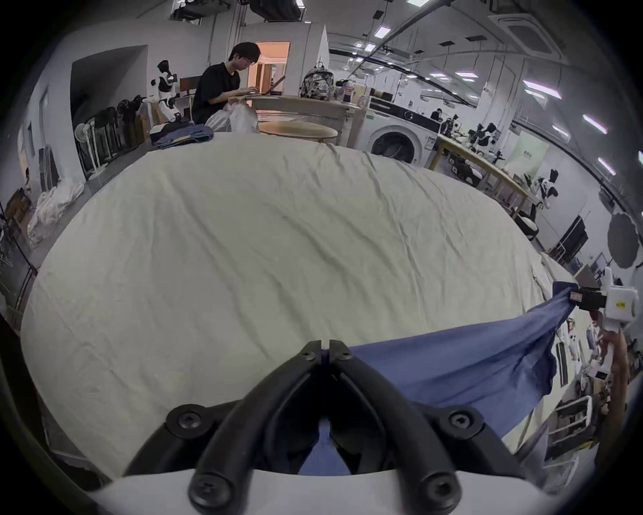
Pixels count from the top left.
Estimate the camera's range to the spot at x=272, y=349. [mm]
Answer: The spot at x=272, y=349 has a depth from the camera of 206mm.
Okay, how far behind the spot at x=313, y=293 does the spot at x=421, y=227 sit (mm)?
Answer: The difference in camera distance, the spot at x=421, y=227 minus the spot at x=313, y=293, is 166mm.
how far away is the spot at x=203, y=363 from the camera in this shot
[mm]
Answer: The distance from the camera to the spot at x=203, y=363 is 174mm.
